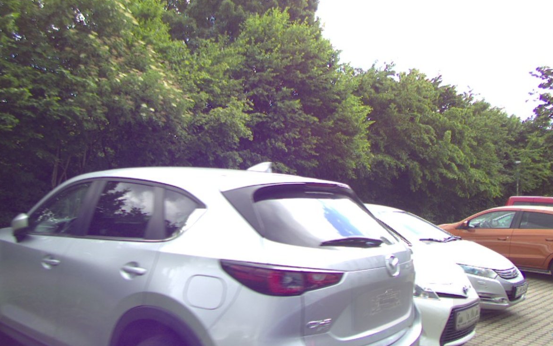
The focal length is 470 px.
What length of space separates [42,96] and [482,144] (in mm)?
25863

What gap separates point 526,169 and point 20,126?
32.7 m

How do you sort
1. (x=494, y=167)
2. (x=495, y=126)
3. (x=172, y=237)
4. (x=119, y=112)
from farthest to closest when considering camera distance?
(x=495, y=126) > (x=494, y=167) > (x=119, y=112) > (x=172, y=237)

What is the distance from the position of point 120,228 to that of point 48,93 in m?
6.88

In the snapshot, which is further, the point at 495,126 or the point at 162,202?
the point at 495,126

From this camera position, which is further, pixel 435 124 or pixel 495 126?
pixel 495 126

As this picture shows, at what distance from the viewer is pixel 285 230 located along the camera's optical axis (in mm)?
2481

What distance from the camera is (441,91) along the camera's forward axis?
83.2 feet

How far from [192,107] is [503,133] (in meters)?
24.6

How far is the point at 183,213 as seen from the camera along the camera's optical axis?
8.68ft

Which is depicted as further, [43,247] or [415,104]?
[415,104]

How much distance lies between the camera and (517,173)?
3139 centimetres

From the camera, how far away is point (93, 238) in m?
3.03

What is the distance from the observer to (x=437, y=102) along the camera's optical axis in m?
27.0

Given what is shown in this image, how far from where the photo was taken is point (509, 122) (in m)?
35.0

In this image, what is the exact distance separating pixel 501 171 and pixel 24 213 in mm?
32154

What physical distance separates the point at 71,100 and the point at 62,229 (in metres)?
6.69

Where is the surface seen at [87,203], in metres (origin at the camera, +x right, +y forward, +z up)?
(-1.38, 3.26, -0.21)

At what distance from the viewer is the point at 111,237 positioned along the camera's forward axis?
2900mm

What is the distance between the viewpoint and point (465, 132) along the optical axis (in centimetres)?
2391

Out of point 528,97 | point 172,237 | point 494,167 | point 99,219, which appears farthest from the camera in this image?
point 494,167

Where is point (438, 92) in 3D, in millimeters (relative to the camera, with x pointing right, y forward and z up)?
(7899, 25409, 3824)

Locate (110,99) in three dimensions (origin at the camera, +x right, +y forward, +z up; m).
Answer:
(-3.48, 9.56, 1.48)
